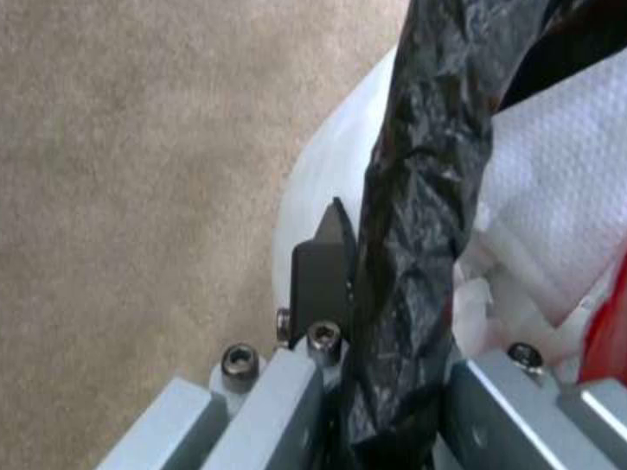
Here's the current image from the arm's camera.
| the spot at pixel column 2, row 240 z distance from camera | 40.7cm |
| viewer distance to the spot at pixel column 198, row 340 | 44.7cm |
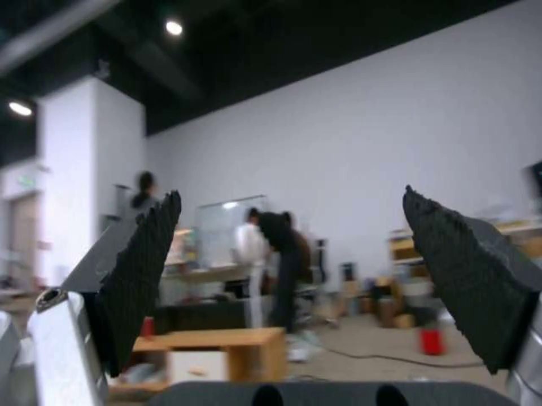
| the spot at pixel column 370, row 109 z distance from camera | 447.2cm |
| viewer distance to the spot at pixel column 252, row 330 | 191.8cm |
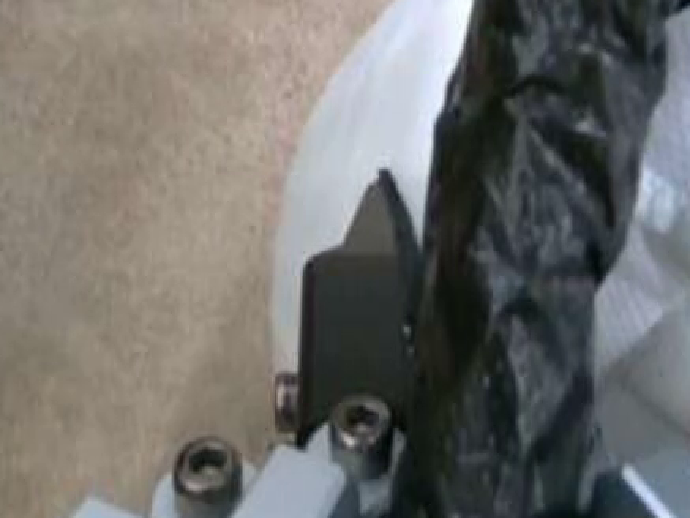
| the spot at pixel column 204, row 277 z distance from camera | 47.8cm |
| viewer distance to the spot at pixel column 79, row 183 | 46.5cm |
